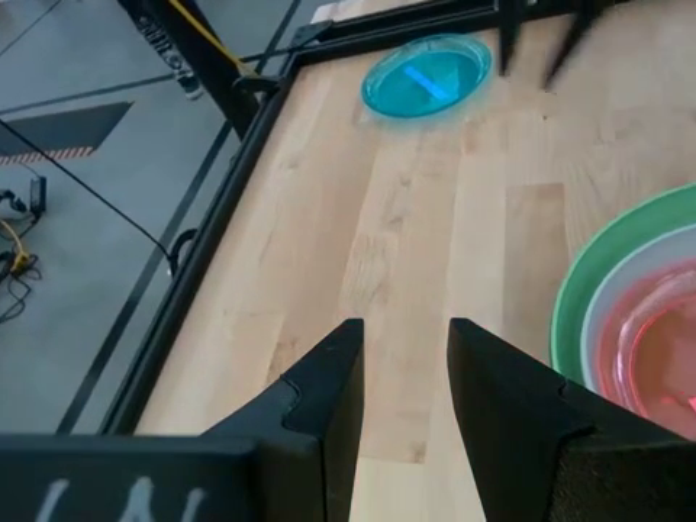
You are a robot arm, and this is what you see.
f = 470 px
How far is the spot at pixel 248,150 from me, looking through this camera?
0.611 metres
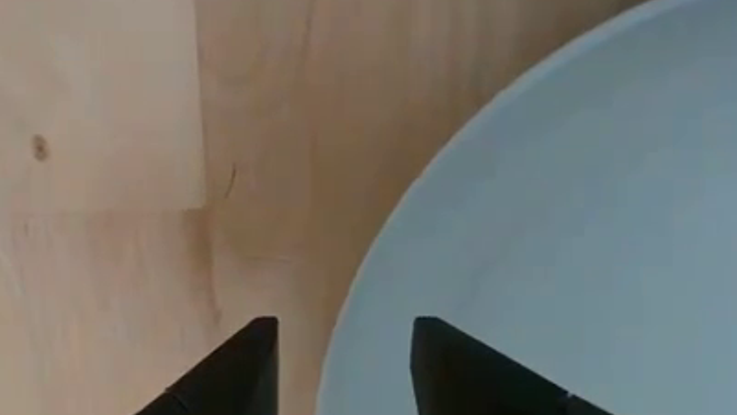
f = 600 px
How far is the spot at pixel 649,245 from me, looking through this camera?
0.157 metres
